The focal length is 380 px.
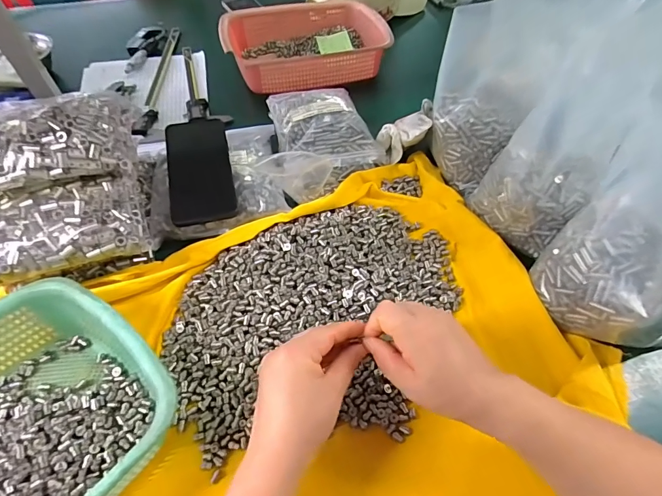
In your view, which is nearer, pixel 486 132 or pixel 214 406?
pixel 214 406

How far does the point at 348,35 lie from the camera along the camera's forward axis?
0.79 m

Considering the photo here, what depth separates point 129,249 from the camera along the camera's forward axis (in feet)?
1.34

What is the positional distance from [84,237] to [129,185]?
7.8 centimetres

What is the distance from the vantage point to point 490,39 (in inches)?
18.58

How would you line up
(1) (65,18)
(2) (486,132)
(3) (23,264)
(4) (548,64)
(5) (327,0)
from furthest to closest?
(1) (65,18) → (5) (327,0) → (2) (486,132) → (4) (548,64) → (3) (23,264)

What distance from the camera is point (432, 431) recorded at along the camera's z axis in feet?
1.13

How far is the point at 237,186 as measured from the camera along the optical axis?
511 millimetres

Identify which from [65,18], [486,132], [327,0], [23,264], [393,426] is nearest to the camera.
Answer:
[393,426]

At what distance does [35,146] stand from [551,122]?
0.53 m

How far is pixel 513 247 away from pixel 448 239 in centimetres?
7.8

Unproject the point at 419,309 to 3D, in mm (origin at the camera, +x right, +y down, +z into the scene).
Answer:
(72, 50, 308)

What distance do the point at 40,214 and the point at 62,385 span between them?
0.17 m

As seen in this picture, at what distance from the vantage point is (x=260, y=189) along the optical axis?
0.52 meters

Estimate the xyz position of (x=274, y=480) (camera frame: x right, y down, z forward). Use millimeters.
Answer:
(-38, 156, 261)

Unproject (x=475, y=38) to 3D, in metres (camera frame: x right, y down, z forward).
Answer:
(0.180, -0.260, 0.468)

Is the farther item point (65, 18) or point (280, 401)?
point (65, 18)

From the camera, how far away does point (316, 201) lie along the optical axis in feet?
1.63

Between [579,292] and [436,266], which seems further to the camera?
[436,266]

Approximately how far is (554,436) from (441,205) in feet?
0.99

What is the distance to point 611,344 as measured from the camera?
0.38 metres

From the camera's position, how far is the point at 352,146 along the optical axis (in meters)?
0.55

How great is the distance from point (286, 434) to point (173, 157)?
38.5 cm
